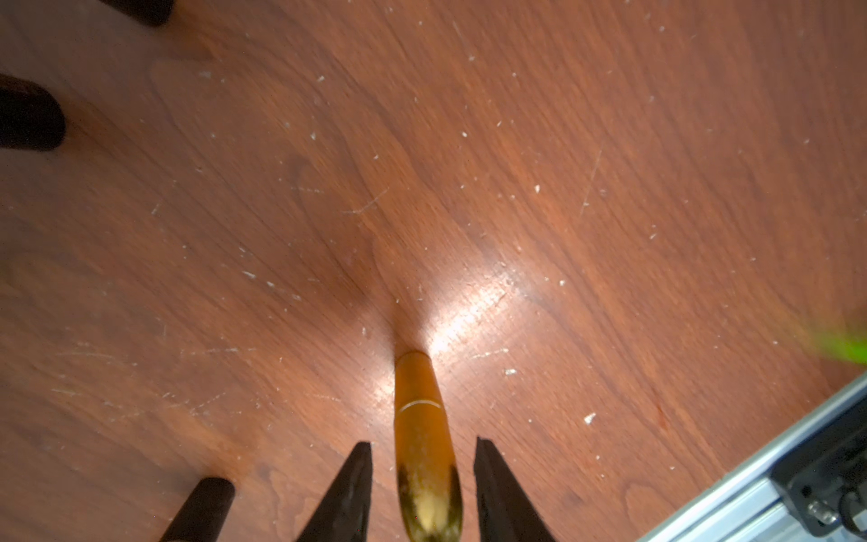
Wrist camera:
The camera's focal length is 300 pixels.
To line the gripper up with the gold-orange lipstick at column 420, row 422, it should move 0.002 metres left and 0.004 metres up.
In camera coordinates, the gold-orange lipstick at column 420, row 422 has a depth of 0.099 metres.
